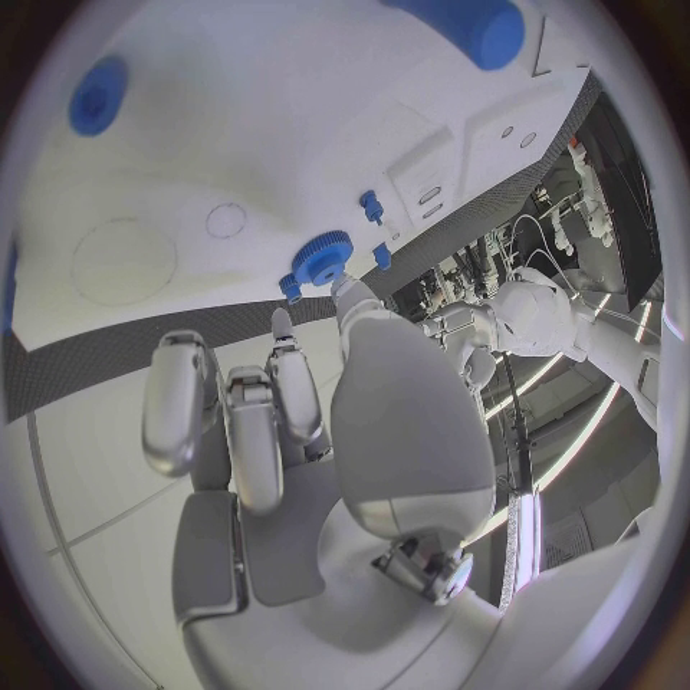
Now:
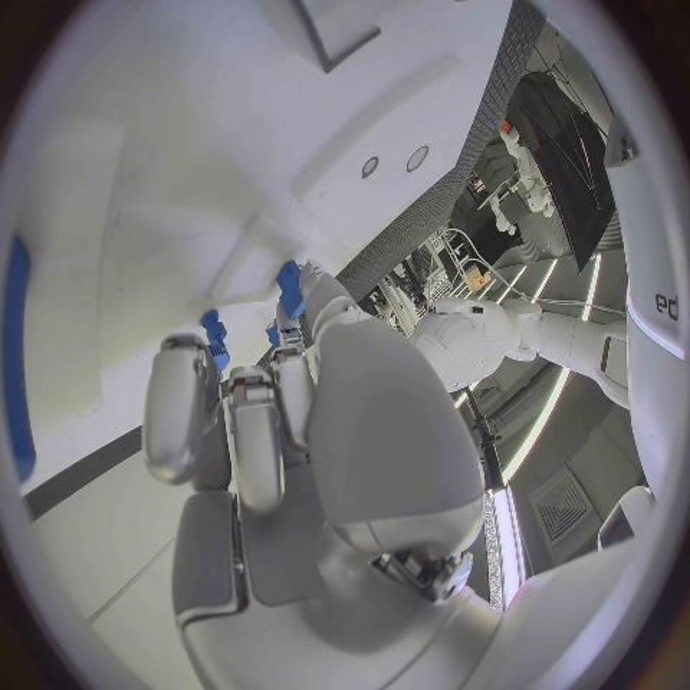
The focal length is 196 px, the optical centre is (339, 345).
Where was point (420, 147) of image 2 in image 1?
[531, 132]
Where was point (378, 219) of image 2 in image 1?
[486, 180]
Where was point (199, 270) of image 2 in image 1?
[398, 140]
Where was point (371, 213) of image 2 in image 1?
[486, 171]
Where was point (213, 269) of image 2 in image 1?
[404, 147]
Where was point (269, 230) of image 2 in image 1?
[443, 142]
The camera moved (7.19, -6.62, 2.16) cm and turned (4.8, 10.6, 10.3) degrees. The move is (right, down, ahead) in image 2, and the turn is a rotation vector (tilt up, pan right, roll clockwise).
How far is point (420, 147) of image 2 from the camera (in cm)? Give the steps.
Match in image 1: (531, 132)
Lens distortion: too large to triangulate
Depth by eye ≈ 10.6 cm
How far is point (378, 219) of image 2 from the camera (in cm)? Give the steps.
Match in image 1: (486, 180)
Lens distortion: too large to triangulate
Depth by eye ≈ 18.1 cm
